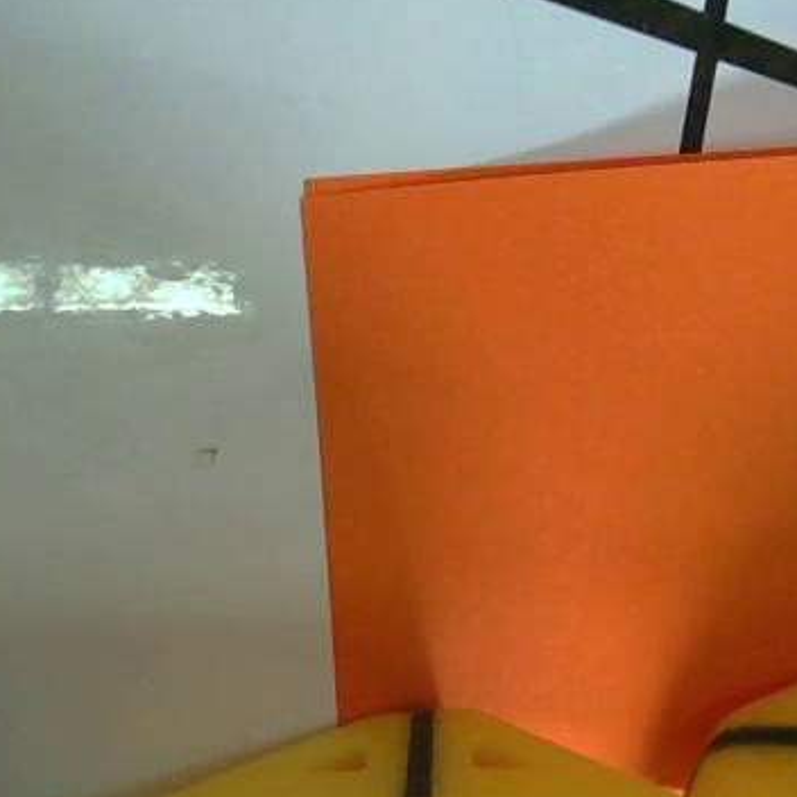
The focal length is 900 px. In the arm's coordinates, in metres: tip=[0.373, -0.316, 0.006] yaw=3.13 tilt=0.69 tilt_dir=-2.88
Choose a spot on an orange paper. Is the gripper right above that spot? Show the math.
Orange paper: pixel (635, 442)
Going straight down, the gripper lands at: (413, 747)
Offset right in the picture ≈ 0.026 m
Offset up in the picture ≈ 0.030 m
Picture right, in the arm's axes = (cos(yaw), sin(yaw)) = (cos(3.13), sin(3.13)) = (-1.000, 0.012)
Picture up, in the arm's axes = (-sin(yaw), cos(yaw)) = (-0.012, -1.000)
Move = offset right × picture right + offset up × picture up = 0.026 × (-1.000, 0.012) + 0.030 × (-0.012, -1.000) = (-0.026, -0.030) m
New position = tip + move = (0.373, -0.316) + (-0.026, -0.030) = (0.347, -0.346) m
Distance to move = √((-0.026)² + (-0.030)²) = 0.040 m
Lined up (within 0.02 m)? 0.040 ≥ 0.02, so no
